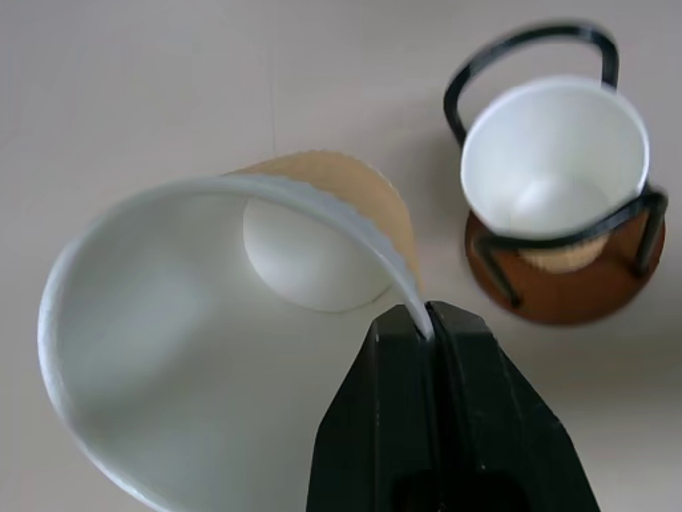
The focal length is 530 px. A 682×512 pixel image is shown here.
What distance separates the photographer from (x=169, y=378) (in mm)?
117

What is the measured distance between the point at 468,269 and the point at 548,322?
0.056m

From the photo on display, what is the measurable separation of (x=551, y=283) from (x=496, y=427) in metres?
0.247

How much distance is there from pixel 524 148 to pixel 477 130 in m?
0.036

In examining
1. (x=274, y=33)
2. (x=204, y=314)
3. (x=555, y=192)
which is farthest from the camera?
(x=274, y=33)

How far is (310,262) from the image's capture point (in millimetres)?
165

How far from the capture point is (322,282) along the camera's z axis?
0.167 metres

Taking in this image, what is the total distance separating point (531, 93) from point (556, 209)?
6.7 cm

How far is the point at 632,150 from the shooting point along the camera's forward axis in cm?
22.6

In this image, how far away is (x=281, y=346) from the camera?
0.510ft

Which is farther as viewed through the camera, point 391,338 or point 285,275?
point 285,275

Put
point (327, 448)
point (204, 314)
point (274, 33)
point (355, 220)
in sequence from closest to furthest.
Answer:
point (327, 448), point (355, 220), point (204, 314), point (274, 33)

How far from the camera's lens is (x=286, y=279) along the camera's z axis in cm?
16.9

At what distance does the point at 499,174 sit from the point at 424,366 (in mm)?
215

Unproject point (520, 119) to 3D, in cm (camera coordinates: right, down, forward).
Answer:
(8.4, -6.4, 24.6)

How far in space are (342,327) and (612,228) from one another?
0.366 ft

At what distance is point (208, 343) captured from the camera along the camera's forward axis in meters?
0.138

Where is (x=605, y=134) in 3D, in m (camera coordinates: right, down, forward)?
(0.121, -0.055, 0.237)

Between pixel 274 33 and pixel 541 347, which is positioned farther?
pixel 274 33

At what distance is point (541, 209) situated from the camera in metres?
0.273

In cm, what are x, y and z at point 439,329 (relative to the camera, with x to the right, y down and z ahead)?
(1.5, 1.1, 7.9)

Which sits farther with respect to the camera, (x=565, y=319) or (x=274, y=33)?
(x=274, y=33)

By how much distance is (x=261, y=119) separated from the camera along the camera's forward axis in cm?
41.5
